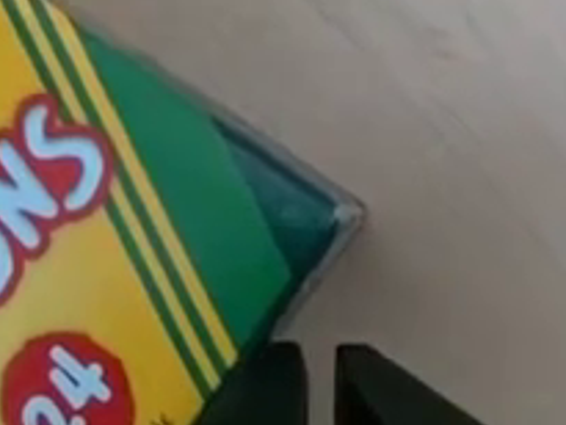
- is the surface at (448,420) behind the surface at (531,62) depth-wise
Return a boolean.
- false
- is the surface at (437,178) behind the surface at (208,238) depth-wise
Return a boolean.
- true
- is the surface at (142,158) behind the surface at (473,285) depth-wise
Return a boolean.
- false
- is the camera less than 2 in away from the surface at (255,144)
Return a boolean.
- false
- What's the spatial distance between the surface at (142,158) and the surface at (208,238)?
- Straight line: 0.5 in.
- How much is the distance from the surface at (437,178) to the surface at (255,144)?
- 1.3 in or so.
